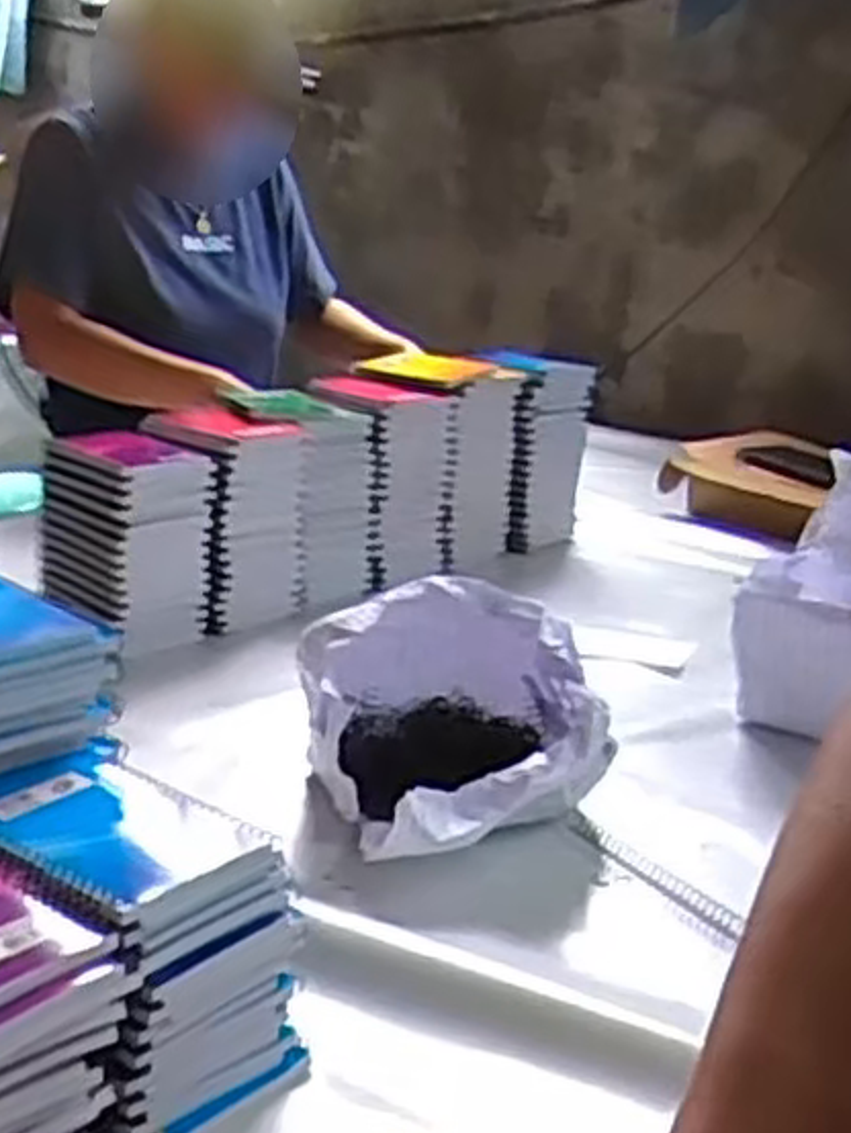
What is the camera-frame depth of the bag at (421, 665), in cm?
84.1
